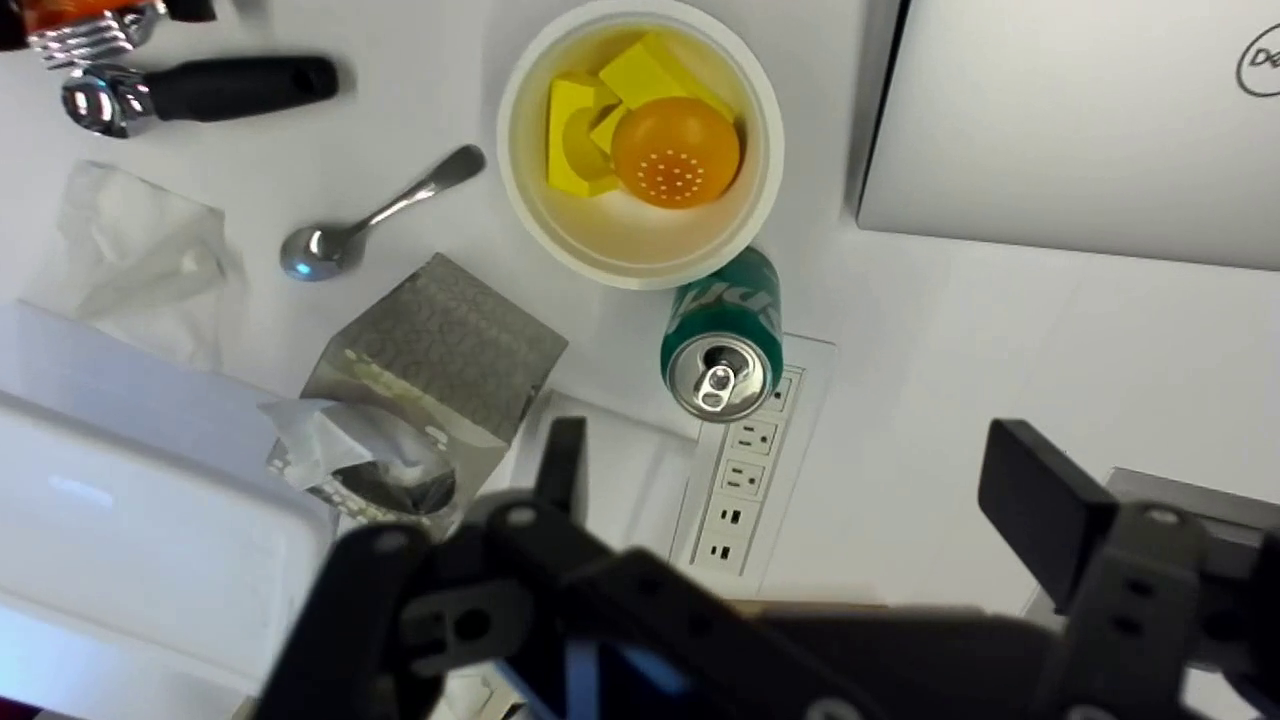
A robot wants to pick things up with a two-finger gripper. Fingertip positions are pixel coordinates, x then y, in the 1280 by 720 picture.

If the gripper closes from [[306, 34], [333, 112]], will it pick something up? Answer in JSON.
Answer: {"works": false, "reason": "off_balance"}

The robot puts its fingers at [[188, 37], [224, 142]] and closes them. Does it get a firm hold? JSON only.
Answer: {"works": true}

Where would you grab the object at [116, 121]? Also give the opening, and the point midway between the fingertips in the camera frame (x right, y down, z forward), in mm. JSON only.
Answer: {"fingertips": [[186, 45], [218, 136]], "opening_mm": 54, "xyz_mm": [-275, -169, 456]}

